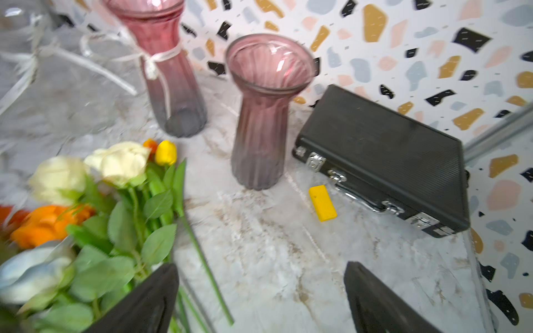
Operator: Quick check: width of the big leaf at 158,244? I need it in cm.
Robot: 3.3
Operator: Report the point-to-point distance between the plain pink vase at 271,65 and the big leaf at 158,244. I need it in cm.
Robot: 26.1
